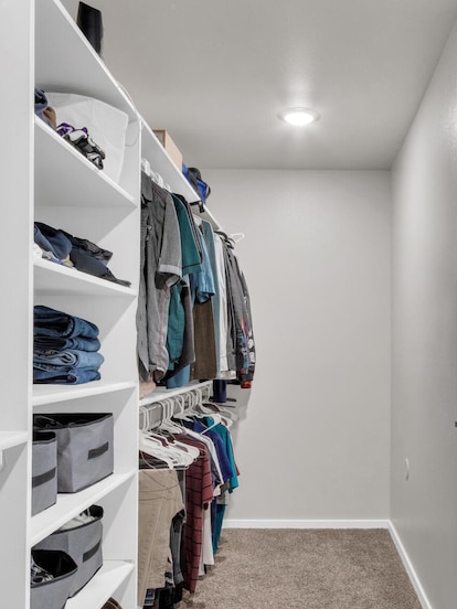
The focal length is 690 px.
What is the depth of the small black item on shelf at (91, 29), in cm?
212.7
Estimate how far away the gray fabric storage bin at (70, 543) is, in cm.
195.0
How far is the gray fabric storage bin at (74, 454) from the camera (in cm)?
200.8
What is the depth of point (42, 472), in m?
1.68
